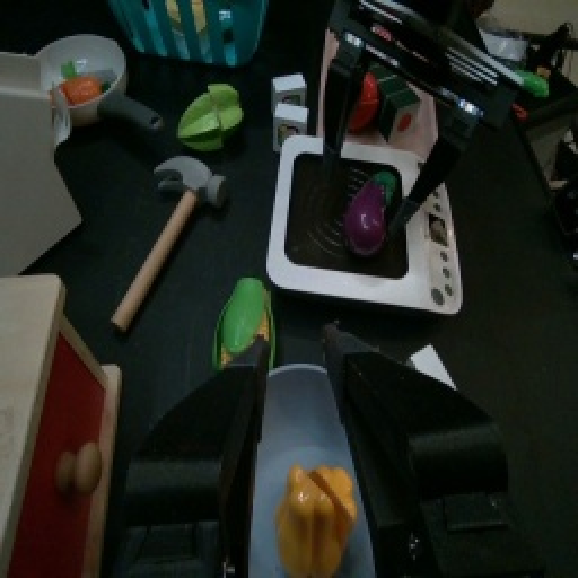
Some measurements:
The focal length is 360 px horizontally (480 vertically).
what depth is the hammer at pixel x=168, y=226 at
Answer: Looks like 34.6 cm.
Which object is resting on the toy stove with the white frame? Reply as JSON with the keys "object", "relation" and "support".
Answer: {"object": "eggplant", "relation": "on", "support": "toy stove"}
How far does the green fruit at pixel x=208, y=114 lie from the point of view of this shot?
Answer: 39.9 cm, roughly.
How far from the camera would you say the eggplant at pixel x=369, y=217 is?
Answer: 29.3 cm or so.
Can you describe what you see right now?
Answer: I see toy vegetables, a hammer, a small pan, a teal basket and a toy stove spread over a dark surface, with black gripper parts reaching into view.
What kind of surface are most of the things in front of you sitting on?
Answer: A black surface
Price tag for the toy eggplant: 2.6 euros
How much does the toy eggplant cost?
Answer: 2.6 euros
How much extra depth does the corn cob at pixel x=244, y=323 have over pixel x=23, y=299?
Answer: Just about 8.5 cm.
